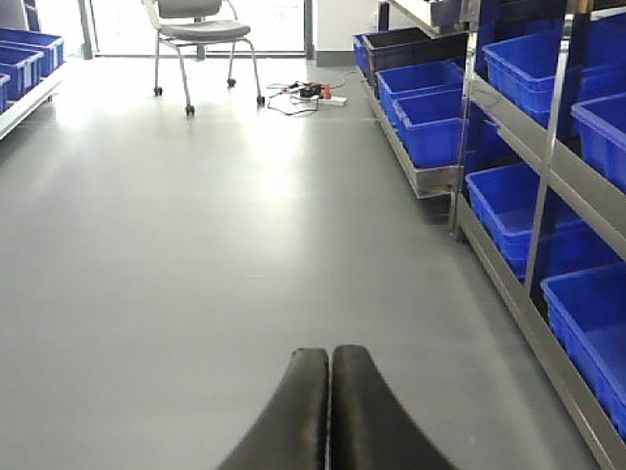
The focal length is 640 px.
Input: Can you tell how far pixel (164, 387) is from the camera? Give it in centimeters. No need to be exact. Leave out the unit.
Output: 158
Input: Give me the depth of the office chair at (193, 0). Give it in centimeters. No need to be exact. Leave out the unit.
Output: 391
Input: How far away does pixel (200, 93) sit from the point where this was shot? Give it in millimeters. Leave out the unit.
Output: 4058
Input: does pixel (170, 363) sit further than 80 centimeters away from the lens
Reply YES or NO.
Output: YES
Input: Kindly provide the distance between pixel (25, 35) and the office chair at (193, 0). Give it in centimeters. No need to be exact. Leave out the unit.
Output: 97
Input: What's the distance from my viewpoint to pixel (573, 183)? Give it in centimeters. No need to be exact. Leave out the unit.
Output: 127
